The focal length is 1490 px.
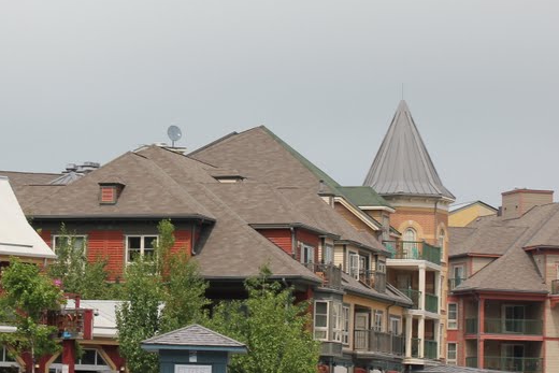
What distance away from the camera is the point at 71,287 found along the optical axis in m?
56.3

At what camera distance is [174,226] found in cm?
5899

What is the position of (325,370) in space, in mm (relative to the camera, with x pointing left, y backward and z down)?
(-1902, -61964, 7656)

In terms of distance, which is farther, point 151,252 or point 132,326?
point 151,252

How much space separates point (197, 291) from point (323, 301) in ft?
35.3

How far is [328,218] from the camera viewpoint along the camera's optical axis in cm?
6626

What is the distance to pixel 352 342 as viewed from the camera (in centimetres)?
6520

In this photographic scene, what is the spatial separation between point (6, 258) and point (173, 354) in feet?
60.8

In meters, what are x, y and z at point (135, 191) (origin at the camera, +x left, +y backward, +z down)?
(5.84, -60.46, 0.22)

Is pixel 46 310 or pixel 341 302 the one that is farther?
pixel 341 302

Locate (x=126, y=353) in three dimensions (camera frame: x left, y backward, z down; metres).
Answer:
(4.84, -46.88, 5.27)

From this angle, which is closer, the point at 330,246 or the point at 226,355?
the point at 226,355

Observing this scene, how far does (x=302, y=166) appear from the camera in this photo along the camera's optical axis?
7358 centimetres

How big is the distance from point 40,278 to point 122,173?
72.3 feet

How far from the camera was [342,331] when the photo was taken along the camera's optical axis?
63.4m

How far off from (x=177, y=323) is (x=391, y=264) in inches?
1123

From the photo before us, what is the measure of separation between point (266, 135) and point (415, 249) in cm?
1068

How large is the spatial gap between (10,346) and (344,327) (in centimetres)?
2314

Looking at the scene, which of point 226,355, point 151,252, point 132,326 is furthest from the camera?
point 151,252

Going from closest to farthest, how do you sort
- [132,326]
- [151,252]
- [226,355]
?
[226,355] → [132,326] → [151,252]

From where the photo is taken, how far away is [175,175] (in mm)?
63419

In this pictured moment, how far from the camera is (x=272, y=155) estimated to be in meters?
74.5

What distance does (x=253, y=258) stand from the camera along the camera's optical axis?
2272 inches
